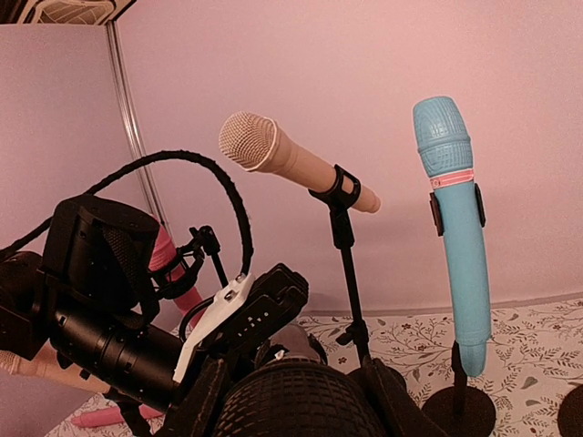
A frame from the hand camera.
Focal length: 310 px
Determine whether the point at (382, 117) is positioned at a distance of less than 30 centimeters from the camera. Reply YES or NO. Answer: NO
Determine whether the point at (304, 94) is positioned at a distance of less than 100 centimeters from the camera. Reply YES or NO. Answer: YES
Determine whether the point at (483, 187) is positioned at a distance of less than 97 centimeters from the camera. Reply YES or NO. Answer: YES
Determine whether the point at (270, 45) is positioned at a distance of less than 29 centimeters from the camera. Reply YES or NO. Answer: NO
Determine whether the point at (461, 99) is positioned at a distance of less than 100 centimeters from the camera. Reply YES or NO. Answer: YES
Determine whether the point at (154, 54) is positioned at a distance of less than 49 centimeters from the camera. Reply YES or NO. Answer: NO
